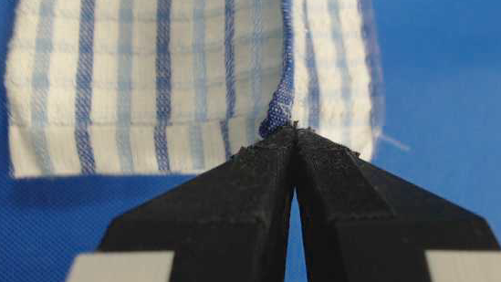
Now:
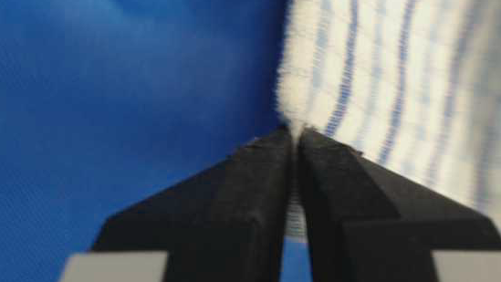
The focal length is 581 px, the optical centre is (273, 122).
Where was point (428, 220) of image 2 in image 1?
on the gripper
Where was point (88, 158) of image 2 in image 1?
out of view
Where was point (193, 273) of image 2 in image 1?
on the gripper
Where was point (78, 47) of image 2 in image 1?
out of view
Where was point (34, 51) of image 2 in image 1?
out of view
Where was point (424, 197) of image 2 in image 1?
on the gripper
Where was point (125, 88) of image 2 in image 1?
out of view
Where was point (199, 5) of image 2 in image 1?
out of view
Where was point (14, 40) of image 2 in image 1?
out of view
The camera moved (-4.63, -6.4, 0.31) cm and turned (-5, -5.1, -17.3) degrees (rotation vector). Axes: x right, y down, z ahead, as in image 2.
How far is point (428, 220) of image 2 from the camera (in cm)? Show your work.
Same point in image 1: it moves with the camera, so can't triangulate
Estimated depth ≈ 7.9 cm
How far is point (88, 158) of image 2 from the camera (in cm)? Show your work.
Same point in image 1: out of view, so can't triangulate
Estimated depth ≈ 20.1 cm
